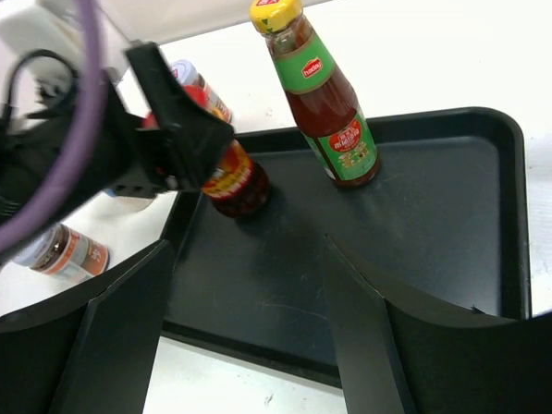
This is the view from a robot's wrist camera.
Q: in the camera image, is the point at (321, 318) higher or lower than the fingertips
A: Lower
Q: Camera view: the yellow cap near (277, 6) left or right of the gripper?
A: Right
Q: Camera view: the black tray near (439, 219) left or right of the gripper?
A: Right
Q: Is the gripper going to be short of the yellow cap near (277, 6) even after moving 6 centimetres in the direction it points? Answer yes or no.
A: Yes
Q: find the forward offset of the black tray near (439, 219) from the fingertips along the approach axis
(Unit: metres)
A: Roughly 0.10 metres
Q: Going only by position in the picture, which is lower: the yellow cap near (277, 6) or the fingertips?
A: The fingertips
